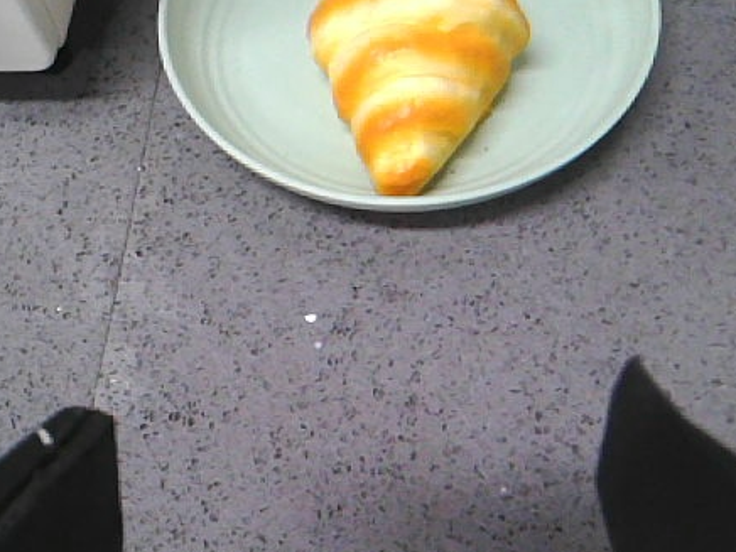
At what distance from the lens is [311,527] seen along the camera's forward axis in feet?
0.862

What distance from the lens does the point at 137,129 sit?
0.337 m

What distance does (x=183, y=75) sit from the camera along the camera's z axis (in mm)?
320

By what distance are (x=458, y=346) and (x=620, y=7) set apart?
6.14 inches

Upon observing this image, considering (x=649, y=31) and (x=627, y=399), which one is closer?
(x=627, y=399)

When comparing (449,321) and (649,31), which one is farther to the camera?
(649,31)

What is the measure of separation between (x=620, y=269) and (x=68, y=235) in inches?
8.06

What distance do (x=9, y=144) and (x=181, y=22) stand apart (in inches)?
3.40

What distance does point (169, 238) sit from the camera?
31.2 cm

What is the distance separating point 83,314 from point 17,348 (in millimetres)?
25

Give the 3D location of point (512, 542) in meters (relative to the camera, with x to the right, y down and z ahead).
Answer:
(0.043, 0.080, 0.259)

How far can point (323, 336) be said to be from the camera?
0.956ft

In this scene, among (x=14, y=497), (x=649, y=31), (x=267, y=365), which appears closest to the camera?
(x=14, y=497)

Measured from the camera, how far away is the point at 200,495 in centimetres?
26.8

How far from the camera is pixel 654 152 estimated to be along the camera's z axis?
32.2 centimetres

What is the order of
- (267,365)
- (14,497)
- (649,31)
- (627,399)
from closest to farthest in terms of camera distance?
1. (14,497)
2. (627,399)
3. (267,365)
4. (649,31)

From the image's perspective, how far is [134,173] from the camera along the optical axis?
32.6cm

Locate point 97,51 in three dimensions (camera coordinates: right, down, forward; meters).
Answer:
(-0.119, -0.098, 0.357)

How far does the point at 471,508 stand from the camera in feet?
0.864

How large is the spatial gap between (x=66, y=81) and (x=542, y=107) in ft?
0.654

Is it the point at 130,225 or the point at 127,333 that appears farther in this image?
the point at 130,225

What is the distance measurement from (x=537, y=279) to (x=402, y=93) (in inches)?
3.21

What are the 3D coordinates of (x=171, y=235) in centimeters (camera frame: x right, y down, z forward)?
(-7.5, -1.5, 31.3)
